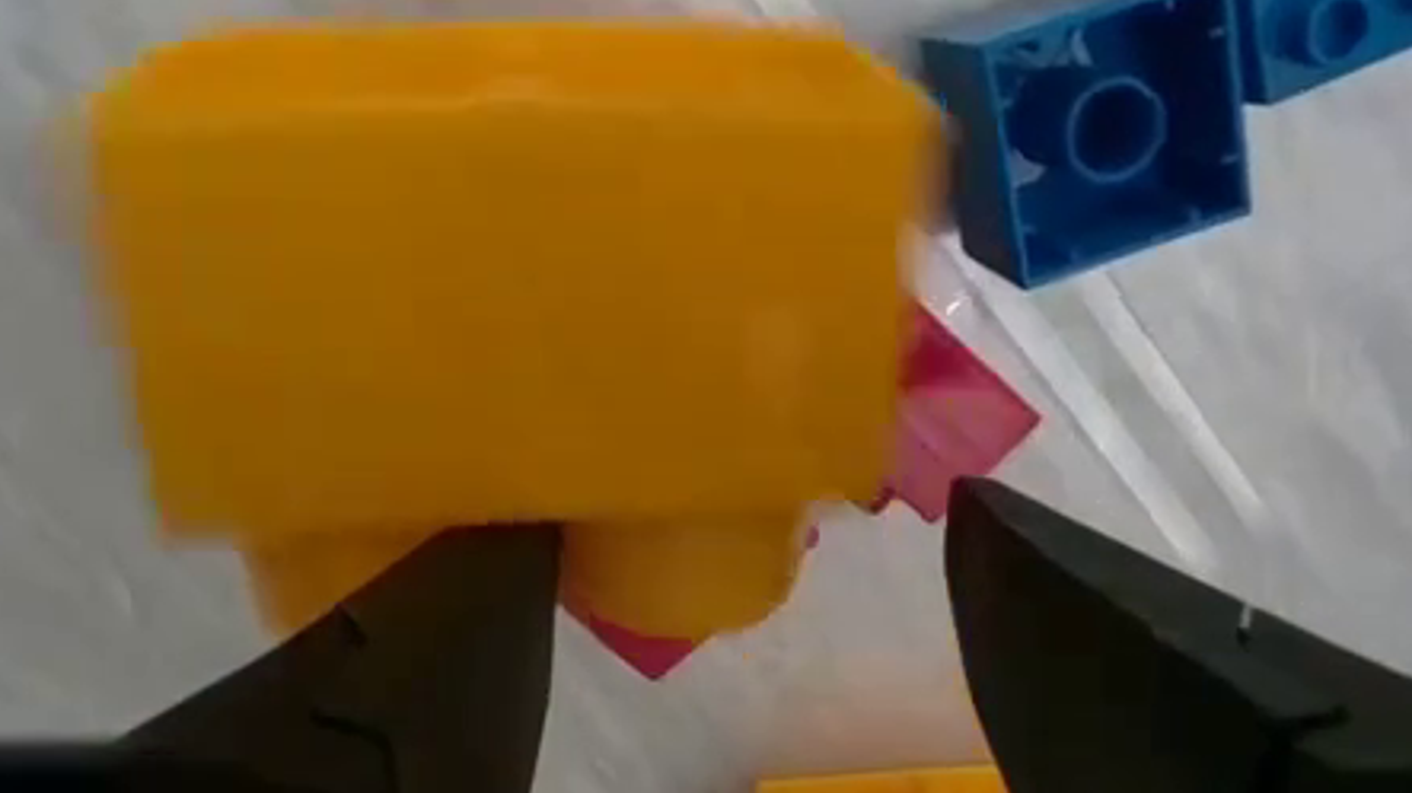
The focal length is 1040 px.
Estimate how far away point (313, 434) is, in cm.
8.7
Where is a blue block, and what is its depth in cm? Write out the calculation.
Pixel: (1091, 93)
Opposite edges: (1070, 9), (1132, 250)
Span in pixels = sqrt((1132 - 1070)**2 + (250 - 9)**2) = 249 px
Real span ~ 3.2 cm
Distance = focal length * real span / span in pixels = 1040 * 3.2 / 249 = 13.4 cm
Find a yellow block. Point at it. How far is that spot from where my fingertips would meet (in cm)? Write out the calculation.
Where the fingertips would meet: pixel (738, 533), depth ~ 10.9 cm
Yellow block: pixel (502, 250), depth ~ 8.4 cm
Forward = object depth - fingertip depth = 8.4 - 10.9 = -2.5 cm
Right of the fingertips ~ -2.1 cm
Down from the fingertips ~ -2.7 cm
Straight-line distance = sqrt(forward**2 + right**2 + down**2) = sqrt((-2.5)**2 + (-2.1)**2 + (-2.7)**2) = 4.2 cm
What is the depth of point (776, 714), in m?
0.178
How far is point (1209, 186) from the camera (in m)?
0.132
